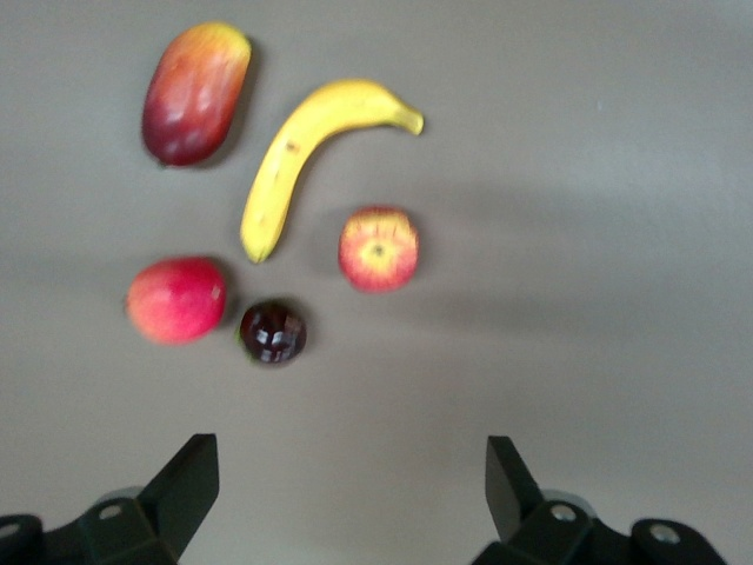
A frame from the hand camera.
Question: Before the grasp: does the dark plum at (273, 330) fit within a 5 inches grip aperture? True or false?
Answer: True

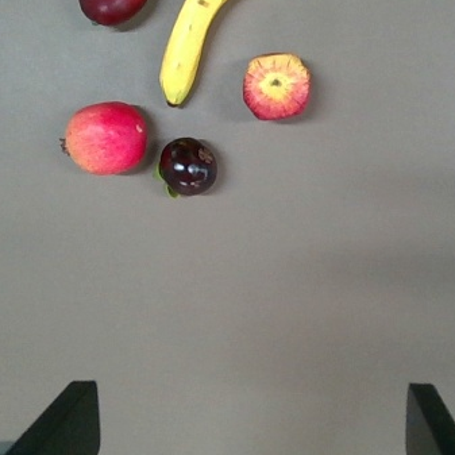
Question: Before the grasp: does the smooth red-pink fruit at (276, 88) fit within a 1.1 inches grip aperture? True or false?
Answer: False

